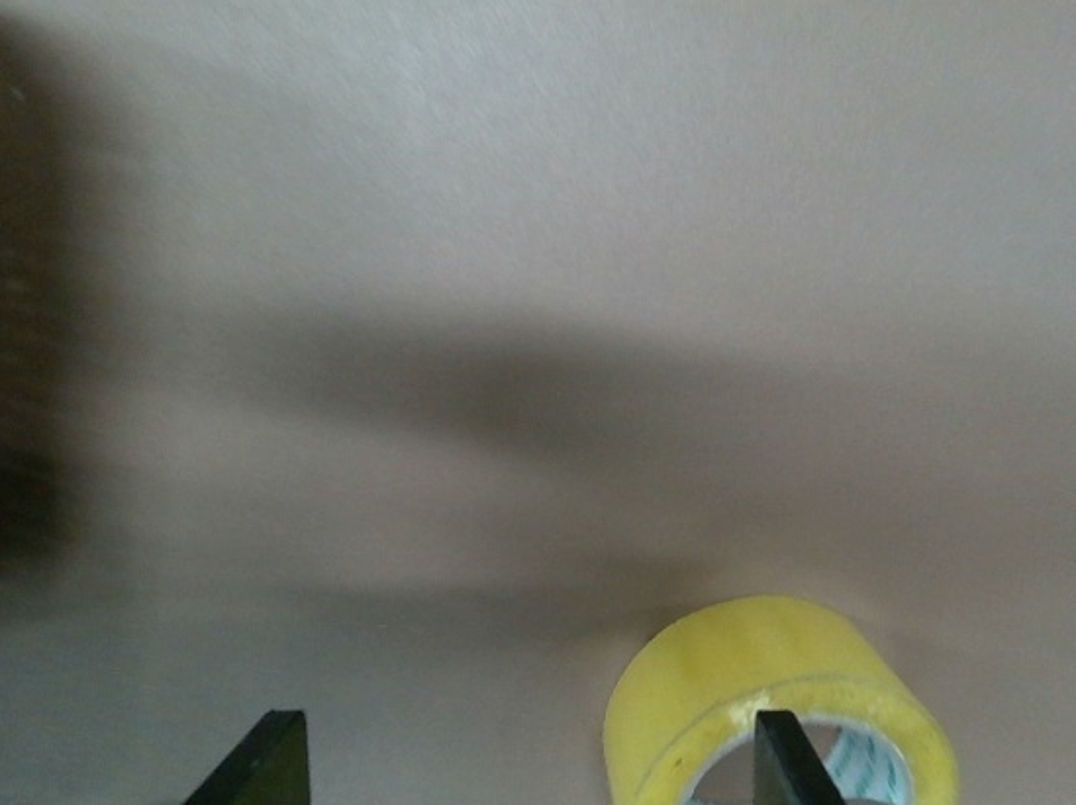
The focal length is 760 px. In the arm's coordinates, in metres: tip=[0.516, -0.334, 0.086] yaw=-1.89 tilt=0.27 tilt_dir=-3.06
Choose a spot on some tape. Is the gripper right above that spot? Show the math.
Tape: at (755, 657)
Where the gripper would land: (518, 543)
Gap right in the picture ~ 0.070 m
Gap up in the picture ~ -0.028 m
Picture right, in the arm's axes = (cos(yaw), sin(yaw)) = (cos(-1.89), sin(-1.89)) = (-0.314, -0.949)
Picture up, in the arm's axes = (-sin(yaw), cos(yaw)) = (0.949, -0.314)
Move = gap right * picture right + gap up * picture up = 0.070 * (-0.314, -0.949) + (-0.028) * (0.949, -0.314) = (-0.049, -0.058) m
Goal = tip + move = (0.516, -0.334) + (-0.049, -0.058) = (0.467, -0.392) m
Length of the move = sqrt((-0.049)**2 + (-0.058)**2) = 0.076 m
Lined up (within 0.02 m)? 0.076 >= 0.02, so no
